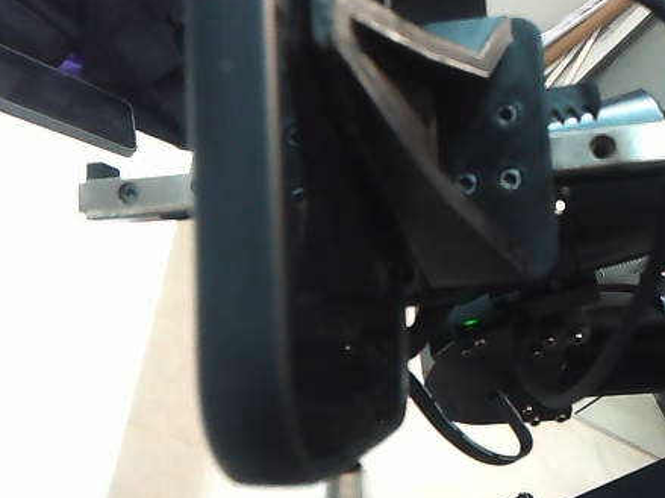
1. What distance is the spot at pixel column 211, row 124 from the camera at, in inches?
3.0 in.
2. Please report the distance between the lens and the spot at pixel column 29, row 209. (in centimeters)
53.3 cm.
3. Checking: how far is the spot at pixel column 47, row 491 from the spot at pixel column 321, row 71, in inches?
14.8 in.
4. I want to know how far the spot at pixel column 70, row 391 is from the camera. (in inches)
17.8 in.
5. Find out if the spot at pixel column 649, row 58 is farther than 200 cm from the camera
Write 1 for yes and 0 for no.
1
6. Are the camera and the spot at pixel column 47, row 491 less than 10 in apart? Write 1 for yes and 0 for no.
0
